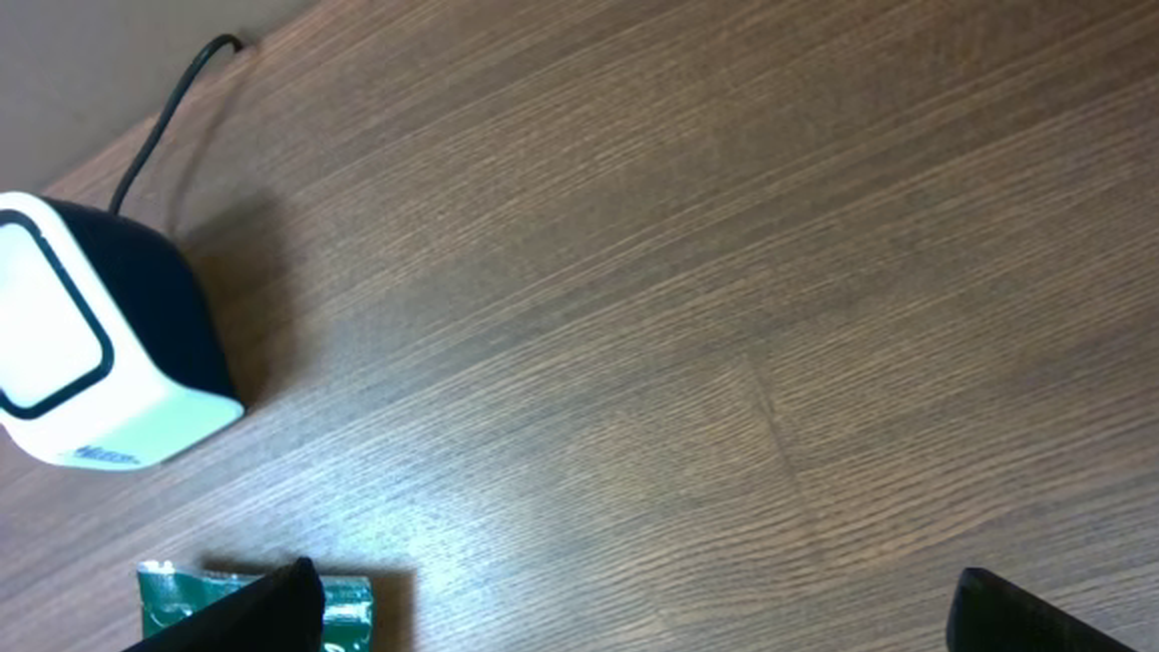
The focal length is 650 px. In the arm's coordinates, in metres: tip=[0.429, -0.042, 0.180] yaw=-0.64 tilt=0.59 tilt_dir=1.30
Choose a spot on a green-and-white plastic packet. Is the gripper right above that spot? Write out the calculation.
Green-and-white plastic packet: pixel (181, 590)
Going straight down, the gripper lands at: (740, 493)
Offset right in the picture ≈ -0.280 m
Offset up in the picture ≈ -0.056 m
Picture right, in the arm's axes = (cos(yaw), sin(yaw)) = (cos(-0.64), sin(-0.64)) = (0.802, -0.597)
Picture up, in the arm's axes = (-sin(yaw), cos(yaw)) = (0.597, 0.802)
Move = offset right × picture right + offset up × picture up = -0.280 × (0.802, -0.597) + (-0.056) × (0.597, 0.802) = (-0.258, 0.122) m
New position = tip + move = (0.429, -0.042) + (-0.258, 0.122) = (0.171, 0.080) m
Distance to move = √((-0.258)² + 0.122²) = 0.285 m
Lined up (within 0.02 m)? 0.285 ≥ 0.02, so no
